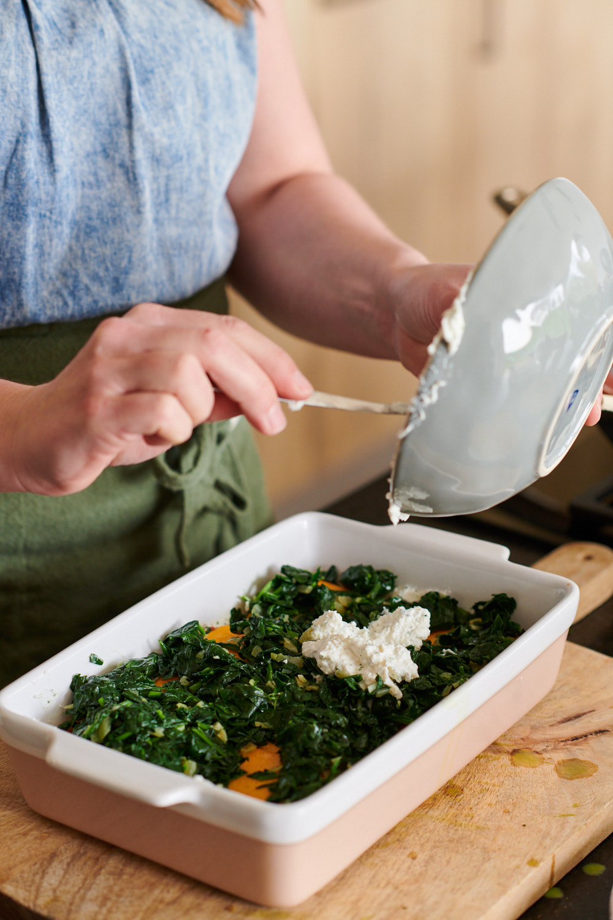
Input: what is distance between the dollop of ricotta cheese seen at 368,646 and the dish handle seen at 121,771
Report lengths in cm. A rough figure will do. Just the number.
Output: 16
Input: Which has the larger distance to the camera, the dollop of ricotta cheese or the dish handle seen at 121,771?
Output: dollop of ricotta cheese
